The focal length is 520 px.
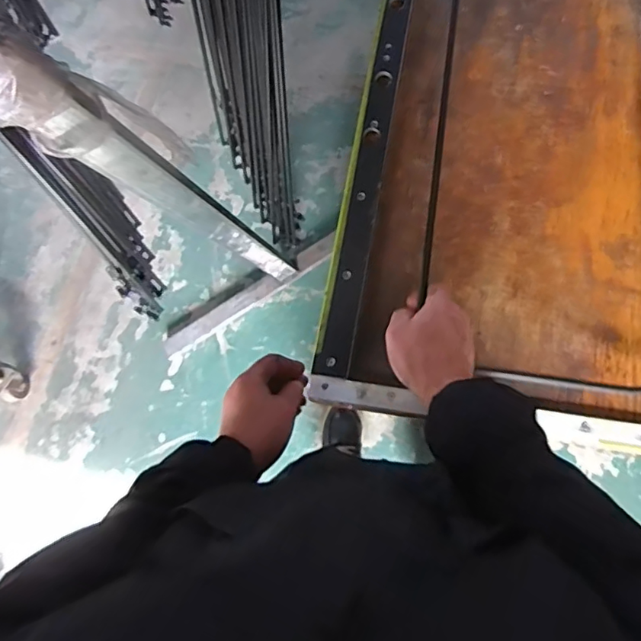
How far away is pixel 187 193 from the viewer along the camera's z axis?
78.6cm

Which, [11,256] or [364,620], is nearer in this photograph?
[364,620]

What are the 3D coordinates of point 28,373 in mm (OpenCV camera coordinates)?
(-809, 124, 1709)

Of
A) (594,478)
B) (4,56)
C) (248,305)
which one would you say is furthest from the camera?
(248,305)

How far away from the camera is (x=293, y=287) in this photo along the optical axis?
60.99 inches

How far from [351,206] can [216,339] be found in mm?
924

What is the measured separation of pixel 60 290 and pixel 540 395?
59.17 inches

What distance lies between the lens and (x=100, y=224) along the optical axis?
96.1 cm

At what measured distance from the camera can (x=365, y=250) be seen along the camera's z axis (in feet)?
2.410

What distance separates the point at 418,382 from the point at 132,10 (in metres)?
1.769

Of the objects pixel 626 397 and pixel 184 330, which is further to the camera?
pixel 184 330

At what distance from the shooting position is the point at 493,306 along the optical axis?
2.270ft

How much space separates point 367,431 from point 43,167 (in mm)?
1011

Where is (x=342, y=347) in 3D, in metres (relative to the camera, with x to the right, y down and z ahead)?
(0.035, 0.032, 0.723)

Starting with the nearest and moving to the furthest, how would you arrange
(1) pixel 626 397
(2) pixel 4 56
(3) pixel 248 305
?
(2) pixel 4 56 → (1) pixel 626 397 → (3) pixel 248 305

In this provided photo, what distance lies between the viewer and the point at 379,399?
71.2 cm

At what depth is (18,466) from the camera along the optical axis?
1.656 meters

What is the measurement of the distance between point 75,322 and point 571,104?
1497 mm

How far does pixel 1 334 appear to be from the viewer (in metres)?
1.742

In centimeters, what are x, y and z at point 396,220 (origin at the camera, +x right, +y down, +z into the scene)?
(11.3, -14.7, 73.7)

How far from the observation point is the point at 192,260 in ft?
5.378

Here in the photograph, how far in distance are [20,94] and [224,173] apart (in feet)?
3.991

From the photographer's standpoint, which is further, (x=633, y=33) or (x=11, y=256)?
(x=11, y=256)
